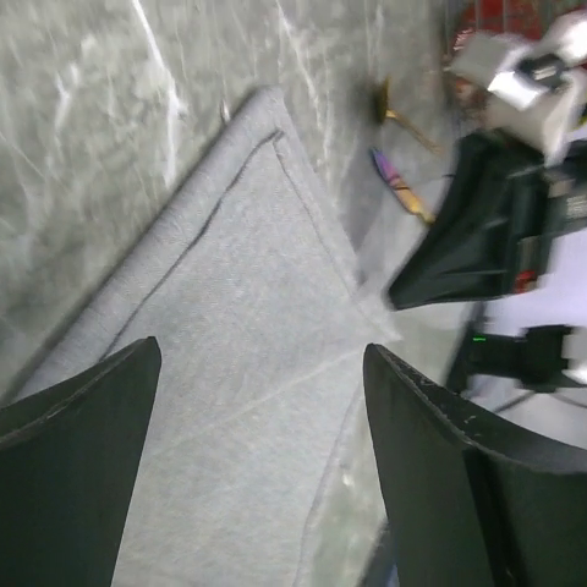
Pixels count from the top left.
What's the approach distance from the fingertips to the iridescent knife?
approximately 29.7 cm

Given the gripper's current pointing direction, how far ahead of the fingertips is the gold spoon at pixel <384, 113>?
approximately 29.9 cm

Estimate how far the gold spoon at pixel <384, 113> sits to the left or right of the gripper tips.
9.2 cm right

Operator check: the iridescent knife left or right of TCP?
right

